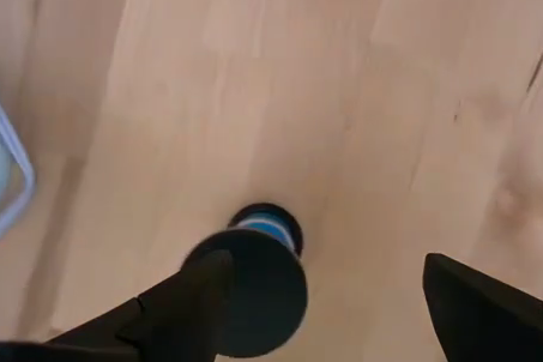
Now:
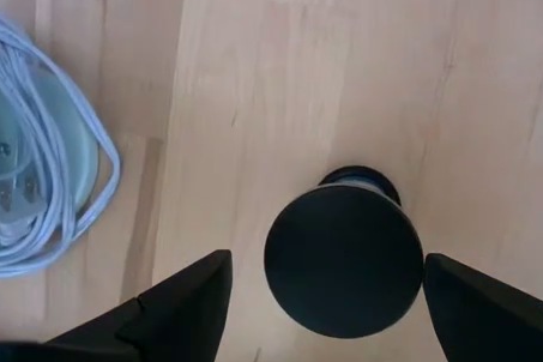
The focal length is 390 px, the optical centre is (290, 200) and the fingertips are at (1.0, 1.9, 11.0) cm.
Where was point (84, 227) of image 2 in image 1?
out of view
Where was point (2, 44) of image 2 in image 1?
out of view
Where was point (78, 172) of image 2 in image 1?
out of view
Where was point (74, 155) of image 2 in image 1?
out of view
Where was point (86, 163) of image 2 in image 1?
out of view
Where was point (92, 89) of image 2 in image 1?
[11, 102]
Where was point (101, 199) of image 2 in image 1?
[7, 214]
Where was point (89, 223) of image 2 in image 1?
out of view
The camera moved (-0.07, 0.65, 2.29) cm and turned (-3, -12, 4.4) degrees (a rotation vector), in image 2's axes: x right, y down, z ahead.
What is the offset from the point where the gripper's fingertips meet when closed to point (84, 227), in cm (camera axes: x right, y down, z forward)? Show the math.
In image 1: out of view, so can't triangulate
Depth ≈ 23.4 cm
Right of the camera = (x - centre x) * depth / focal length = (84 - 290) * 23.4 / 390 = -12.4 cm
Down from the camera = (y - centre y) * depth / focal length = (227 - 200) * 23.4 / 390 = 1.6 cm
From the fingertips = (right, down, depth) - fingertips = (-12.4, 1.6, 23.4) - (1.0, 1.9, 11.0) = (-13.4, -0.3, 12.4) cm
Between the fingers? no
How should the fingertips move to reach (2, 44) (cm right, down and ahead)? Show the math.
In image 1: out of view, so can't triangulate
Depth ≈ 19.5 cm
Right of the camera ≈ -14.6 cm
Down from the camera ≈ -7.9 cm
From the fingertips = (right, down, depth) - fingertips = (-14.6, -7.9, 19.5) - (1.0, 1.9, 11.0) = (-15.6, -9.8, 8.5) cm
Between the fingers? no
